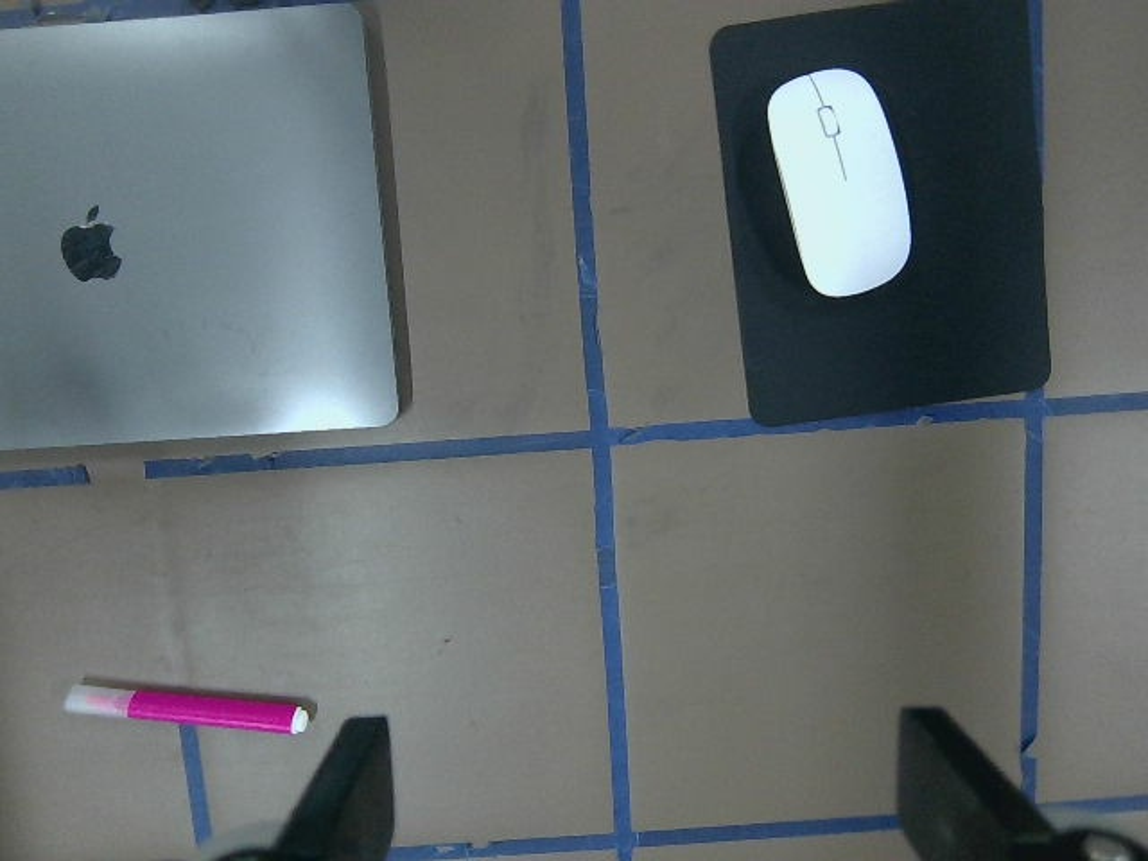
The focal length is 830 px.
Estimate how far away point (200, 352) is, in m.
0.440
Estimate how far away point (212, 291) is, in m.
0.436
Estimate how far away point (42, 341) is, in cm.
43.8
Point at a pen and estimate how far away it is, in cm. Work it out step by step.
Position in the image: (185, 705)
Opposite edges: (67, 698), (306, 720)
Size in pixels = sqrt((306 - 67)^2 + (720 - 698)^2) = 240 px
Real size ≈ 13.6 cm
Distance = focal length * real size / size in pixels = 830 * 13.6 / 240 = 47.0 cm
